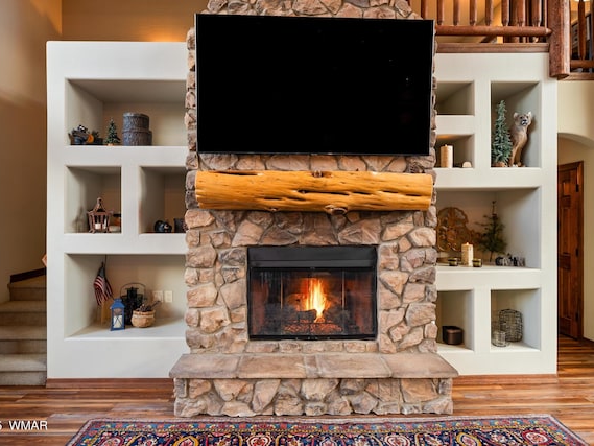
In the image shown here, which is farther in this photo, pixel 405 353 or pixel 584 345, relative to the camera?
pixel 584 345

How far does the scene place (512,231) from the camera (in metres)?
3.79

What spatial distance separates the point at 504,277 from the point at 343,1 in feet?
8.40

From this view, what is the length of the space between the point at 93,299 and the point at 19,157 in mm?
1685

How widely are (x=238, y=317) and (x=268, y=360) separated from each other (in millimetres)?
392

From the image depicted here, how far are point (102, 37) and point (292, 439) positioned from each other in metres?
4.91

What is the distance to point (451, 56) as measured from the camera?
3.46 metres

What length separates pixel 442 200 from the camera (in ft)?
12.8

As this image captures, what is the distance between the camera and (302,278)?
3133 mm

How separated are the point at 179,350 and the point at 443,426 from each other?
6.66ft

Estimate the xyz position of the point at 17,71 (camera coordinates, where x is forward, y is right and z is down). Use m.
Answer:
(4.12, -2.81, -1.52)

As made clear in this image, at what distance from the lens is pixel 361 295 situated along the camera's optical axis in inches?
124

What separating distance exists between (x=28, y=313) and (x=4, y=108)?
1.95 meters

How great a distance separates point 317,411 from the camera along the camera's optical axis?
277 centimetres

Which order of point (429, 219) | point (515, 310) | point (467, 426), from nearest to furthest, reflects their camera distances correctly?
point (467, 426)
point (429, 219)
point (515, 310)

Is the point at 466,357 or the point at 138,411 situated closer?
the point at 138,411

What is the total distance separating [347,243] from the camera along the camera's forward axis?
3.09 metres

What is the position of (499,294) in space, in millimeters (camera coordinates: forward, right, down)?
(3888, 1923, 675)

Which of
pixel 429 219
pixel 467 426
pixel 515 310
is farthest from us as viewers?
pixel 515 310

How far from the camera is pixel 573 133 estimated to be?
4043mm

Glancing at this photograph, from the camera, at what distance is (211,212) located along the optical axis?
3.05 m

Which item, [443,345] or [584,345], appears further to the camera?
[584,345]

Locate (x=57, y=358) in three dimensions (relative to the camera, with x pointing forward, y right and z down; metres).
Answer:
(3.26, -1.90, 1.08)
